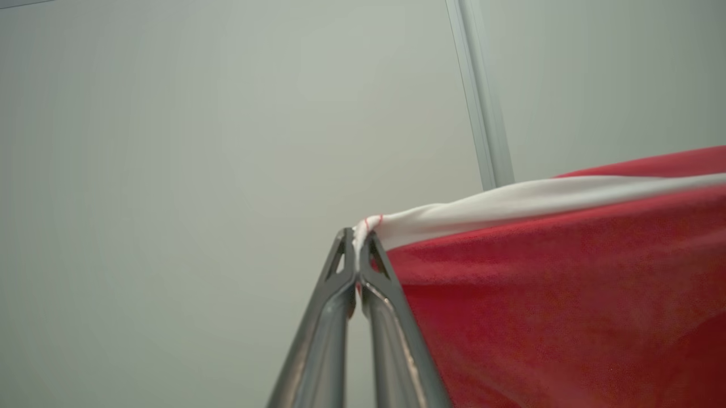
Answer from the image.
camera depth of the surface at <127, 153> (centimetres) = 43.0
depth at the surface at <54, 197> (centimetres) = 41.1
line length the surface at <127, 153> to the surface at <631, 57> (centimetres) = 97.7
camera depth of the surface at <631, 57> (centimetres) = 54.7
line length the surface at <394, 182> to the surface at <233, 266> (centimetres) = 31.0
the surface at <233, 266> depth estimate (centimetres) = 45.5
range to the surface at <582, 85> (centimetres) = 54.7
